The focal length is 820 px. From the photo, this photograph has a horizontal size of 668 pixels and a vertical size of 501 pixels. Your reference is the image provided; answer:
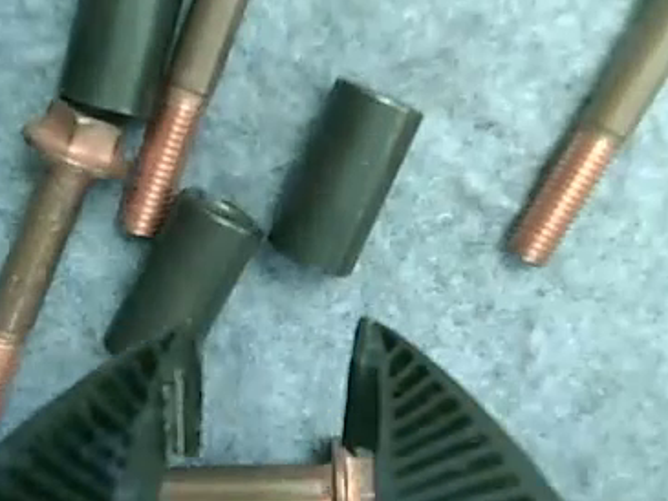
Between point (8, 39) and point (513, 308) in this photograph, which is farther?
point (513, 308)

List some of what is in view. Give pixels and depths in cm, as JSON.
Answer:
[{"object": "loose bolts", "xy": [216, 30], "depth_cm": 14.4}]

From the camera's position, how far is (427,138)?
6.47 inches

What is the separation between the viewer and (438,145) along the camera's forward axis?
6.50 inches

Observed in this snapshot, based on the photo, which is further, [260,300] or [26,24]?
[260,300]

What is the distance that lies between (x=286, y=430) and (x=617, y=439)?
71 mm

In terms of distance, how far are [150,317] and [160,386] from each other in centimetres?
4.2

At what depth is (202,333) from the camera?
0.16m

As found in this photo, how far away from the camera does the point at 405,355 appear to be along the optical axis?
12.0cm

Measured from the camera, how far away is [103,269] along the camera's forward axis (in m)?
0.16

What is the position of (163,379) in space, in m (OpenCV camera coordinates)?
(-0.023, 0.018, 0.112)

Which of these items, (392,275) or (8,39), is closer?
(8,39)

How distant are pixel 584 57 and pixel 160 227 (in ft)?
0.29

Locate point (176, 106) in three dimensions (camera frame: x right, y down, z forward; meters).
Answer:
(-0.029, -0.026, 0.148)

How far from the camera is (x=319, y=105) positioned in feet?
0.52

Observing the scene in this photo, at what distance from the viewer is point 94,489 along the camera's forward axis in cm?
9.1

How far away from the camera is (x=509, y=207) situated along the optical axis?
0.17 meters
